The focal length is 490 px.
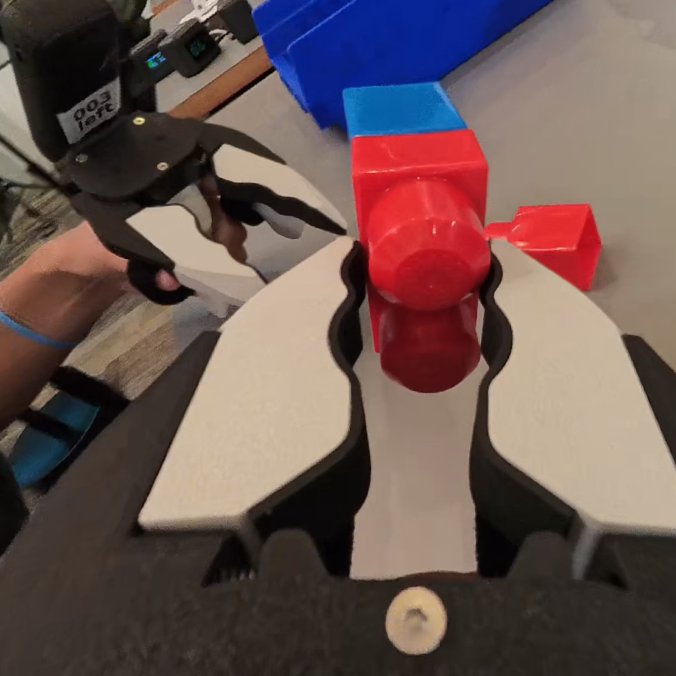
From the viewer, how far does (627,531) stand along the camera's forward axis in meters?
0.059

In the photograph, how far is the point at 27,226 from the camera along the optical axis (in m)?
3.820

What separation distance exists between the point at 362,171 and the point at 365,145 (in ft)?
0.041

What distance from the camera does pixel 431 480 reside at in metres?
0.225

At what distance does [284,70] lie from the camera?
521mm

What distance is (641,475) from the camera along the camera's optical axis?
6.4cm

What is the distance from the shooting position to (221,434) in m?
0.079

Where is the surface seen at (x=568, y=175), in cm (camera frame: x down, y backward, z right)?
(-10.2, -27.7, 14.5)

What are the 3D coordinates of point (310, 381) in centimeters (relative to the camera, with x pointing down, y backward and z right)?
(0.7, -8.6, -0.4)

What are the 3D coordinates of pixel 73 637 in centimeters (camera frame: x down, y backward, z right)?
(3.0, -6.1, -2.6)

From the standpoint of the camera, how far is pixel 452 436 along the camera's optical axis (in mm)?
230

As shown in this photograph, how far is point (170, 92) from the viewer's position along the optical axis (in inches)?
32.17

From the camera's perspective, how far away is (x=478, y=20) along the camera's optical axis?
400 millimetres
